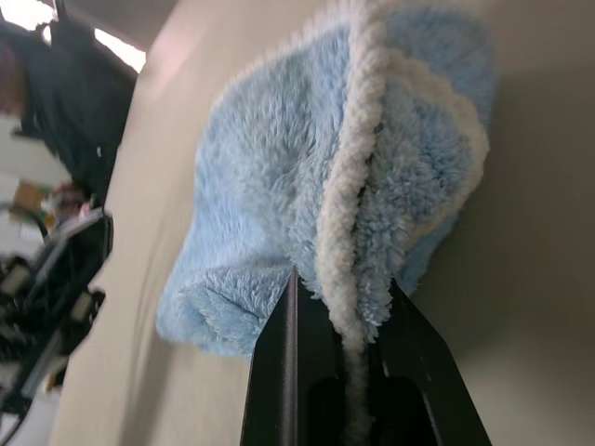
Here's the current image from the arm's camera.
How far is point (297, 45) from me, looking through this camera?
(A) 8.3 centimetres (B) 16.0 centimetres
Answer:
(A)
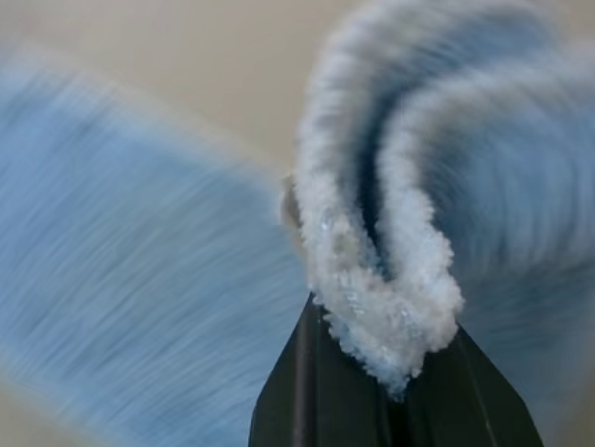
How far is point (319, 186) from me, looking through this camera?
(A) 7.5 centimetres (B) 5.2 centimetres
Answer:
(A)
